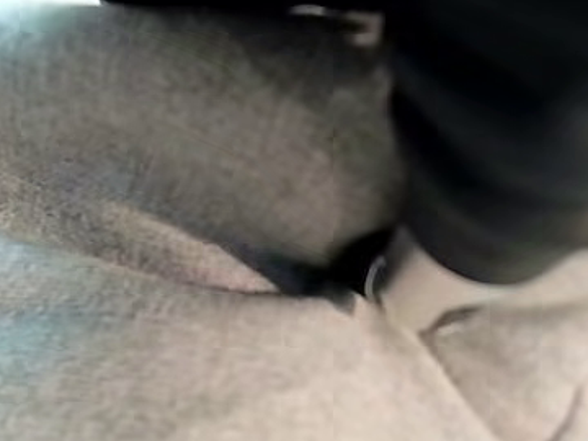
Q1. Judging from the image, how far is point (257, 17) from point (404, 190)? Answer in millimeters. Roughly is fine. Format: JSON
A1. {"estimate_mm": 41}

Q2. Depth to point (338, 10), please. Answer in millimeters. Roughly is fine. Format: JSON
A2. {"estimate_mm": 90}

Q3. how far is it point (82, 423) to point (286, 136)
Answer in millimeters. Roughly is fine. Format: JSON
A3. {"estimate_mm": 64}

